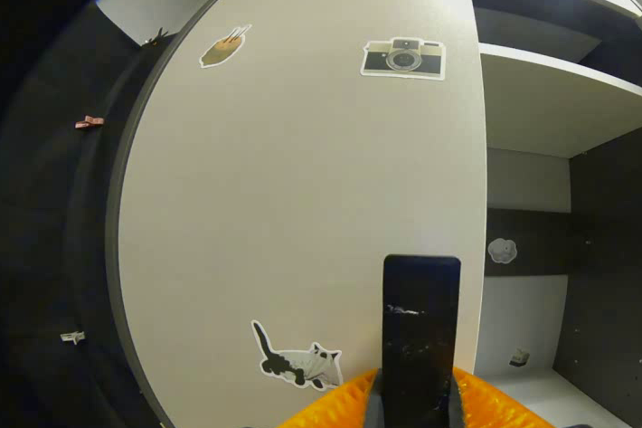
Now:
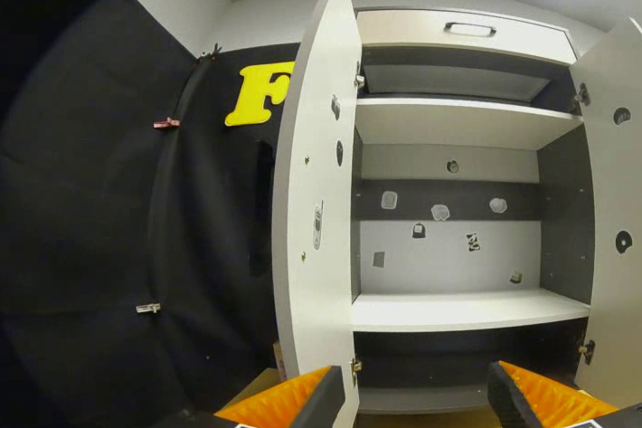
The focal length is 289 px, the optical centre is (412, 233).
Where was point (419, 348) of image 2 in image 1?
hidden
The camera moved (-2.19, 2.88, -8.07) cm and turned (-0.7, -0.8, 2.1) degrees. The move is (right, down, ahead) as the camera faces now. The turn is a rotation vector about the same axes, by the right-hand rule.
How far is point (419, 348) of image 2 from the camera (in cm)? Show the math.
Same point in image 1: hidden, so can't triangulate
Estimated depth ≈ 21.0 cm
